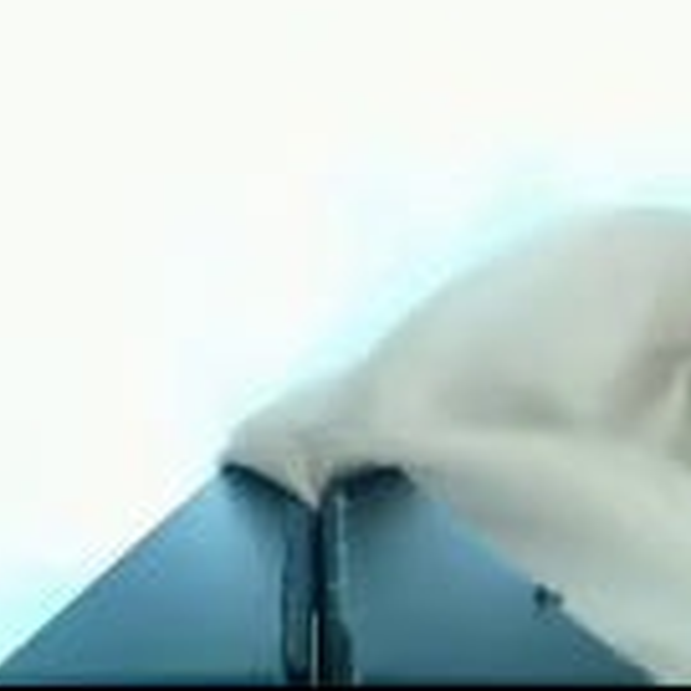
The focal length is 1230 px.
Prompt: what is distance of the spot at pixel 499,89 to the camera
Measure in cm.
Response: 57.5cm.

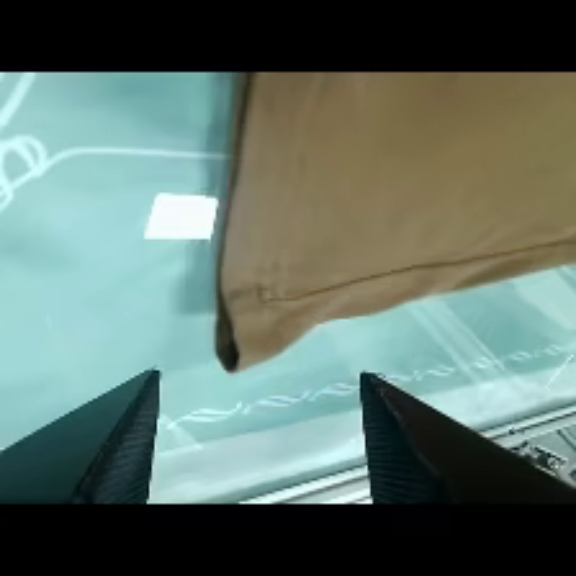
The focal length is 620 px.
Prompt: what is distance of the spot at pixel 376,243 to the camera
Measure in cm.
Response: 23.0cm.

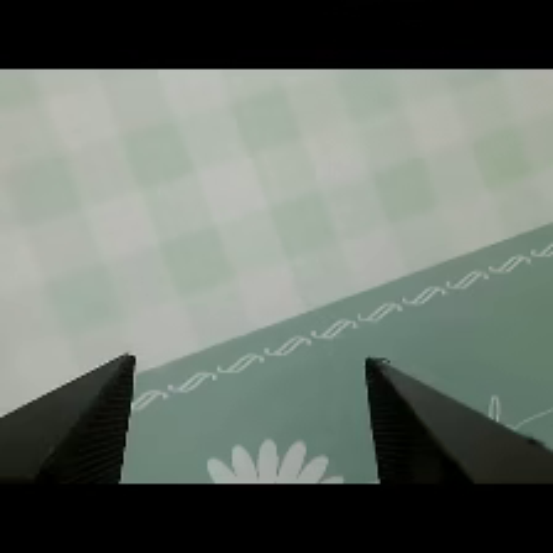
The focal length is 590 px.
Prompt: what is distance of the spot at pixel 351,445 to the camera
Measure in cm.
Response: 40.9cm.

